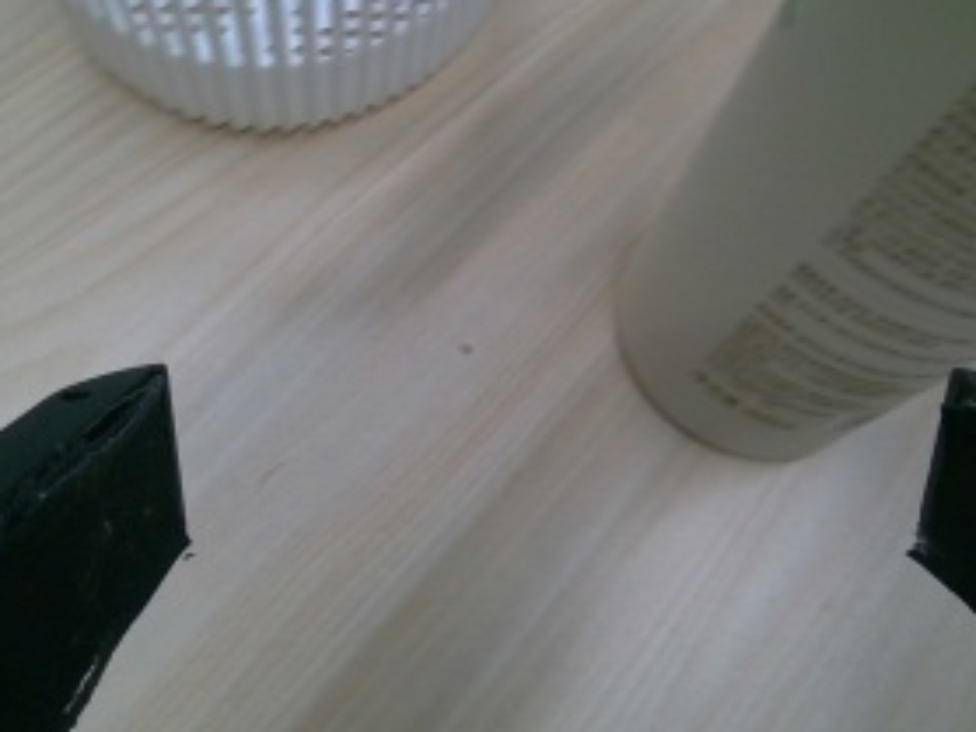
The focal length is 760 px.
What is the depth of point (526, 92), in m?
0.26
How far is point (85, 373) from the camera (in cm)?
19.8
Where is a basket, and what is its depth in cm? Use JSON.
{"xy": [267, 15], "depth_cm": 19.6}
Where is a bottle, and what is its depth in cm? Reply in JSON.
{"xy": [928, 180], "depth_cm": 11.9}
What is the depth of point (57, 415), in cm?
7.7
